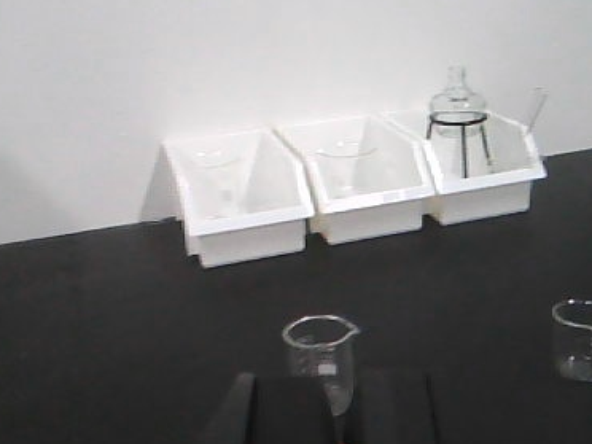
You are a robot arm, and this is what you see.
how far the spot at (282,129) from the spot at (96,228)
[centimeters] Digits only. 30
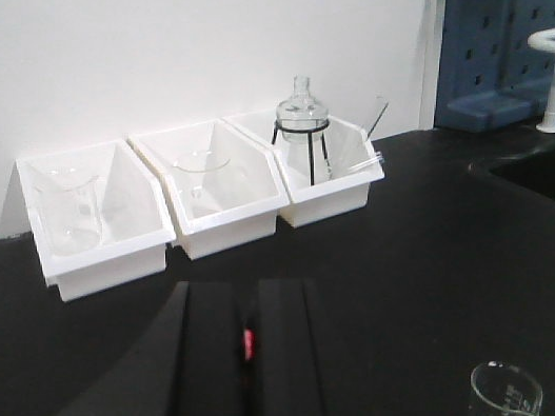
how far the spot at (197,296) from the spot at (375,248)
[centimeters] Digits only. 60
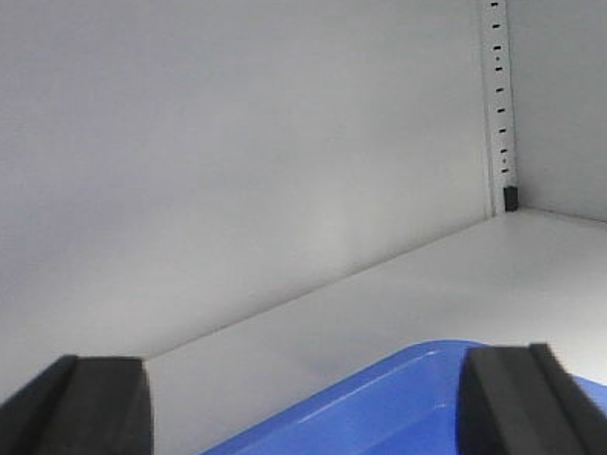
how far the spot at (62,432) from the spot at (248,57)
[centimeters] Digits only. 49
